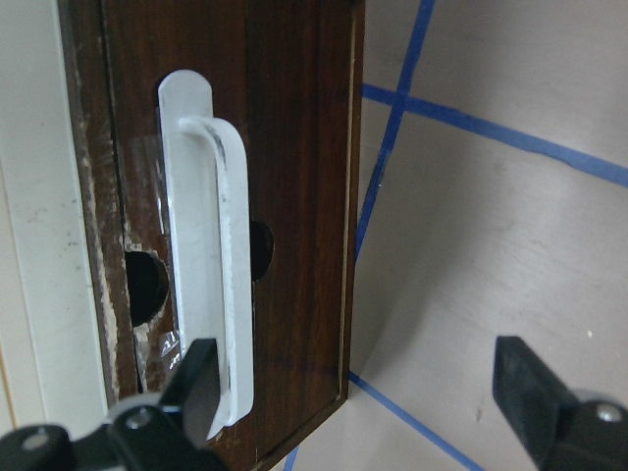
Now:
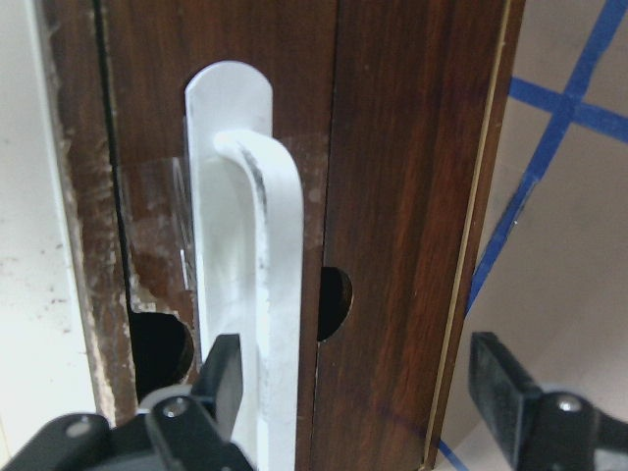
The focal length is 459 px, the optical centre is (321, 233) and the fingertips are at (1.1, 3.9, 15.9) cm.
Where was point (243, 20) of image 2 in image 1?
[190, 43]
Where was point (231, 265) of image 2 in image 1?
[192, 214]
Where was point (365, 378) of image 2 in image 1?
[289, 313]
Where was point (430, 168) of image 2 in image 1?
[317, 148]
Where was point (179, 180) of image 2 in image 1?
[155, 151]
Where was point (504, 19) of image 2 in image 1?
[352, 44]
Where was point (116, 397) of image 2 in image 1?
[117, 318]
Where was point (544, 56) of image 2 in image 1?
[380, 68]
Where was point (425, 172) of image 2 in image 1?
[314, 151]
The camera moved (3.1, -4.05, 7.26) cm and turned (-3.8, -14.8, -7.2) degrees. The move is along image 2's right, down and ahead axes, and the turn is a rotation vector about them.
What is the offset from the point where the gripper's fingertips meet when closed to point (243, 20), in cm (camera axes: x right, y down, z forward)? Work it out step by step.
In image 1: (190, 43)
Lens distortion: small
Corrected for the turn = (190, 43) rotated by (3.8, 14.8, 7.2) degrees = (336, 6)
Disparity in x = 336 - 243 = 93 px
Pixels from centre = 336 - 321 = 15 px
Depth = (focal length * move right - pixels from centre * move ahead) / disparity = (459 * 3.1 - 15 * 7.26) / 93 = (1422.9 - 108.9) / 93 = 1314 / 93 = 14.1 cm
Right of the camera = (x - centre x) * depth / focal length = (243 - 321) * 14.1 / 459 = -2.4 cm
Down from the camera = (y - centre y) * depth / focal length = (20 - 233) * 14.1 / 459 = -6.5 cm
Offset = (right, down, depth) - fingertips = (-2.4, -6.5, 14.1) - (1.1, 3.9, 15.9) = (-3.5, -10.4, -1.8) cm
Between the fingers? no
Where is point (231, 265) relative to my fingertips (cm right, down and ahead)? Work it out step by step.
In image 1: (192, 214)
Lens distortion: small
Corrected for the turn = (192, 214) rotated by (3.8, 14.8, 7.2) degrees = (318, 176)
Disparity in y = 176 - 265 = -89 px
Pixels from centre = 176 - 233 = -57 px
Depth = (focal length * move down - pixels from centre * move ahead) / disparity = (459 * (-4.05) - (-57) * 7.26) / (-89) = (-1858.95 - (-413.82)) / (-89) = -1445.13 / (-89) = 16.2 cm
Right of the camera = (x - centre x) * depth / focal length = (231 - 321) * 16.2 / 459 = -3.2 cm
Down from the camera = (y - centre y) * depth / focal length = (265 - 233) * 16.2 / 459 = 1.1 cm
Offset = (right, down, depth) - fingertips = (-3.2, 1.1, 16.2) - (1.1, 3.9, 15.9) = (-4.3, -2.8, 0.3) cm
Between the fingers? no
